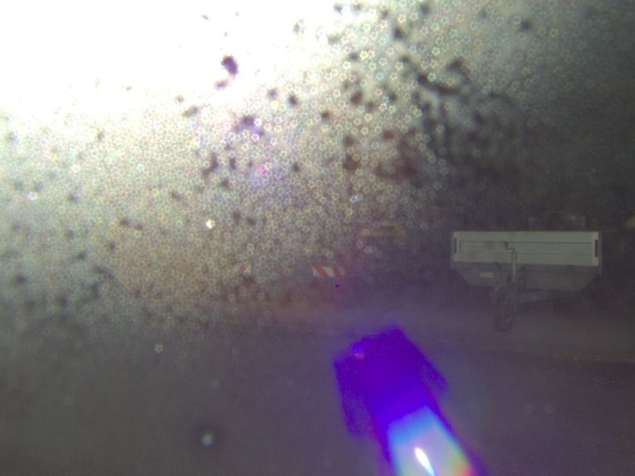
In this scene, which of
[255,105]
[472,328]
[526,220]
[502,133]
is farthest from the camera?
[502,133]

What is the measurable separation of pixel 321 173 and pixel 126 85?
777 centimetres

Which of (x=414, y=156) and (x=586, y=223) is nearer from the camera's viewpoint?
(x=586, y=223)

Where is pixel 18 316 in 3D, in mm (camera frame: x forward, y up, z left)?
(9140, -1135, 4477)

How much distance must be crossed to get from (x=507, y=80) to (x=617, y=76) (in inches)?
105

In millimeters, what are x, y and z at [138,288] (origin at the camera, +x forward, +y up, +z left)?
(10421, -827, 3047)

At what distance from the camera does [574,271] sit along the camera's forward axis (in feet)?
25.7

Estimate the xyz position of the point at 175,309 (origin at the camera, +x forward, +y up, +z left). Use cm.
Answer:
(939, -105, 217)

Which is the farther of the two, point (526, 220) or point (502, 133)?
point (502, 133)

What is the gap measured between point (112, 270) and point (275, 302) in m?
3.60

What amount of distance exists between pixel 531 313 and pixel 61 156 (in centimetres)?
2634

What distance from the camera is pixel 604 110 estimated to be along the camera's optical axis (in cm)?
1781

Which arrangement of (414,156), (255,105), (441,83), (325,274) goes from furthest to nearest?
(414,156), (255,105), (441,83), (325,274)

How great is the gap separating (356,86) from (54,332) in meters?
10.9

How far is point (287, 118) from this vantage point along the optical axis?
20.3m

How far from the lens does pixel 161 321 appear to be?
28.0 feet

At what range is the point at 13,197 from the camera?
68.5 feet

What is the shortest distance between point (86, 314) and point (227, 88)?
9590 mm

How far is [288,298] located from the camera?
420 inches

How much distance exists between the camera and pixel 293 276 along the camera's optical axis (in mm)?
9245

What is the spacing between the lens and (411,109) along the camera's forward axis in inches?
732

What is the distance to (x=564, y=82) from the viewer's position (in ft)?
51.2

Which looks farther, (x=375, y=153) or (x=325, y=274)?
(x=375, y=153)
